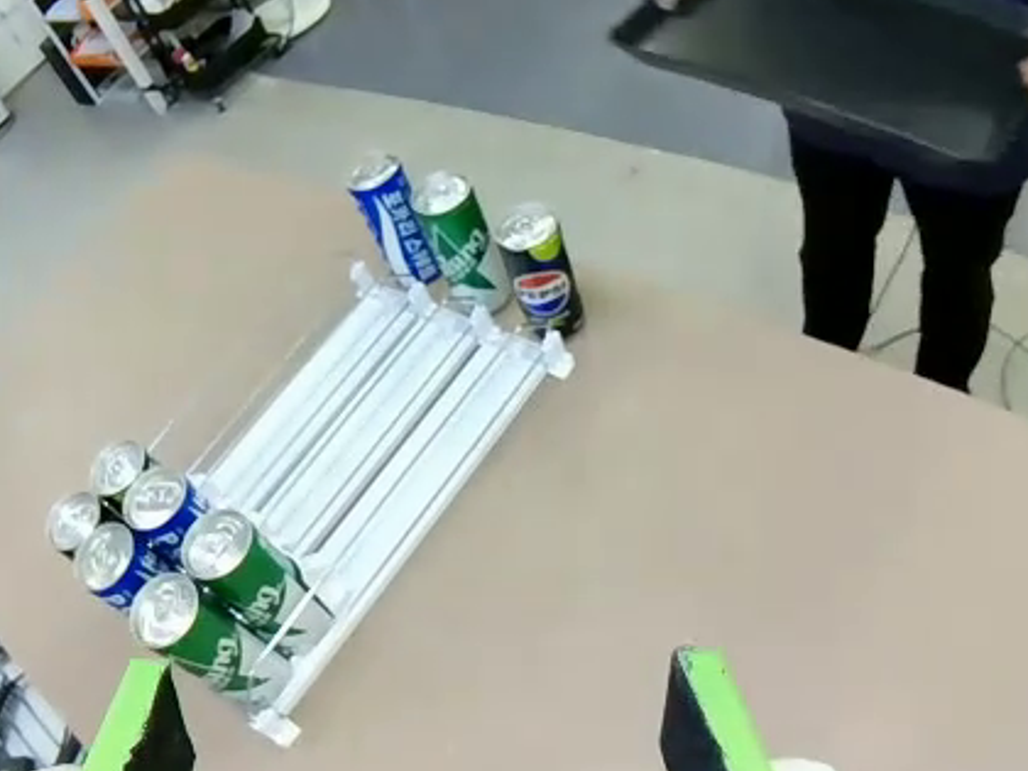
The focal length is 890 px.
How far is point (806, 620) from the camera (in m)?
0.544
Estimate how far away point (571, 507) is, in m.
0.652
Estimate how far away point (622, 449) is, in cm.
66.8
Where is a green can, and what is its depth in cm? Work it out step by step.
Position in the image: (228, 556)
Edges: (232, 607), (282, 554)
Apparent span = √((282 − 232)² + (607 − 554)²) = 73 px
True span ≈ 4.9 cm
Distance = focal length × true span ÷ apparent span = 890 × 4.9 ÷ 73 = 59.7 cm
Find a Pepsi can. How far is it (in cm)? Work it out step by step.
Position in the image: (532, 248)
Edges: (512, 281), (568, 262)
Apparent span = √((568 − 512)² + (281 − 262)²) = 59 px
True span ≈ 4.6 cm
Distance = focal length × true span ÷ apparent span = 890 × 4.6 ÷ 59 = 69.4 cm
